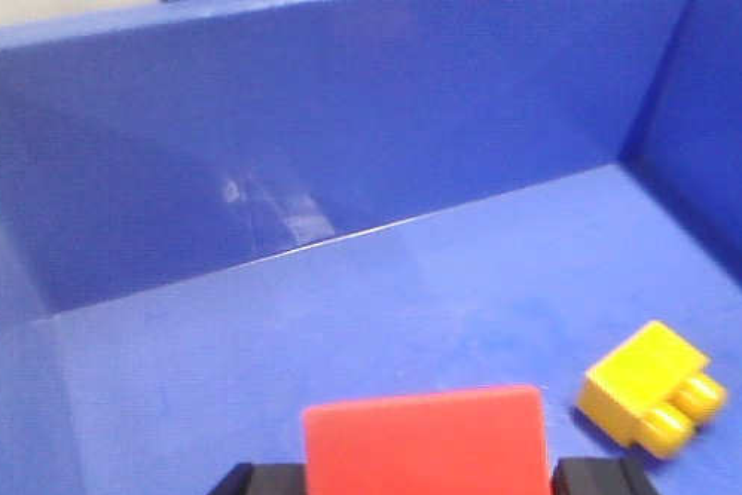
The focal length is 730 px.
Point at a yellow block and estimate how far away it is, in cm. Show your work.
Location: (647, 393)
Edges: (608, 435), (695, 347)
Size in pixels = sqrt((695 - 608)^2 + (435 - 347)^2) = 124 px
Real size ≈ 6.9 cm
Distance from the camera = focal length * real size / size in pixels = 730 * 6.9 / 124 = 40.6 cm
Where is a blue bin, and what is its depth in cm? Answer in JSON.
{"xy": [260, 208], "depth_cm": 44.9}
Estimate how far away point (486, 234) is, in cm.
51.0
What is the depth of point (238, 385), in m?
0.41
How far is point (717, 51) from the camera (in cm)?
47.2
